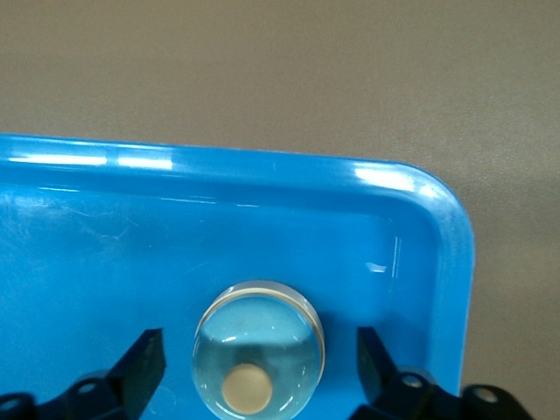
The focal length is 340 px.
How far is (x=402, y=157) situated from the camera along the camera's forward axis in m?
0.164

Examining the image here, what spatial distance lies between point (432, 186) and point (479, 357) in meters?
0.097

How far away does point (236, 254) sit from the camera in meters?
0.171

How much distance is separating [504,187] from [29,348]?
0.262m

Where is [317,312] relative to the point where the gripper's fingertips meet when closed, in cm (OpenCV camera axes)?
(2.8, -0.9, 0.6)

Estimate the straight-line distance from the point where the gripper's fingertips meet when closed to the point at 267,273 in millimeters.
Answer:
30

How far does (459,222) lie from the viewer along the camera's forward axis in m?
0.133

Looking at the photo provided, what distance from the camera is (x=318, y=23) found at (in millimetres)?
164

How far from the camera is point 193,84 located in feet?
0.562

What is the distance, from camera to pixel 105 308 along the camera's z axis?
179 millimetres

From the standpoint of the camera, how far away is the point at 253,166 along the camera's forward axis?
0.457 feet

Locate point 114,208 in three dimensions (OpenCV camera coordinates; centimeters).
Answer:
(-8.7, -0.1, 17.5)

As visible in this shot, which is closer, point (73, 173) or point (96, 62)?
point (73, 173)

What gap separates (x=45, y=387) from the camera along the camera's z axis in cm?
18.5

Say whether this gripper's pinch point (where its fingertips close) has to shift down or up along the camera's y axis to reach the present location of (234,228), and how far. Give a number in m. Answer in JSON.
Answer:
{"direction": "up", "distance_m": 0.051}

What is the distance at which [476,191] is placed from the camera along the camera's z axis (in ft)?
0.533

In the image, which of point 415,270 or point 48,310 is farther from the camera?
point 48,310

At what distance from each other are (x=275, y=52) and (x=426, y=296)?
0.134 m

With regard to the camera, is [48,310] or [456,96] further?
[48,310]

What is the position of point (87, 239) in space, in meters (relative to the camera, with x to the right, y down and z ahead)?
(-0.103, 0.015, 0.178)

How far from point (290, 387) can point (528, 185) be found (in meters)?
0.144

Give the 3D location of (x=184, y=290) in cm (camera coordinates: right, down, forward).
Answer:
(-5.1, 4.1, 17.5)

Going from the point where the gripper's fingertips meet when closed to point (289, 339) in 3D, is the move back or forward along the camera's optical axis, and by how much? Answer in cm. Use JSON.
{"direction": "back", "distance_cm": 2.2}

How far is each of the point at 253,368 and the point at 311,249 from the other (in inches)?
2.43

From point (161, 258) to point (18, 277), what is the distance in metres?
0.082
